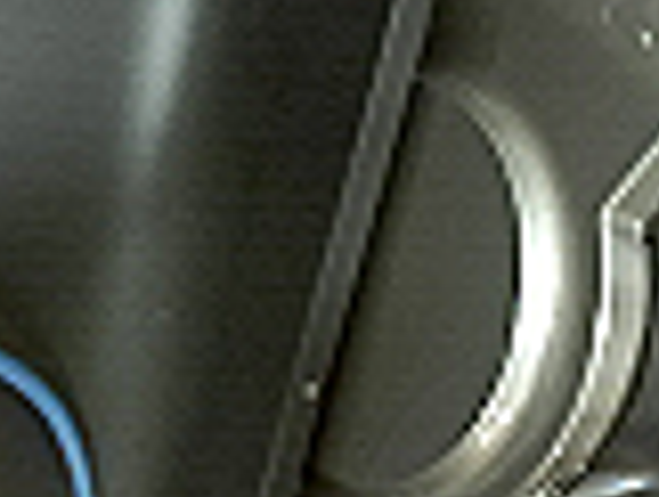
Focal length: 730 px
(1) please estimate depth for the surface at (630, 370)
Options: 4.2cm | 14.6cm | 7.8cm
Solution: 14.6cm
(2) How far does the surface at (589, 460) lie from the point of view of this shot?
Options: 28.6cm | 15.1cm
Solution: 15.1cm
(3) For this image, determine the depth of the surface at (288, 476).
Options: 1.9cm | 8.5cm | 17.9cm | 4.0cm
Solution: 17.9cm
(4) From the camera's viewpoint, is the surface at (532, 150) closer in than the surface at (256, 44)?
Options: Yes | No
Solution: Yes
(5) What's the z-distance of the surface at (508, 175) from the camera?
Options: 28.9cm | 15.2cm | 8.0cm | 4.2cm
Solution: 15.2cm
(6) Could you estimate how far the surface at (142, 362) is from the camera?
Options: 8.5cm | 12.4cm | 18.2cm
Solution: 18.2cm
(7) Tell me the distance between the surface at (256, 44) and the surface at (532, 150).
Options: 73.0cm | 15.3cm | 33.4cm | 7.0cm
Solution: 7.0cm
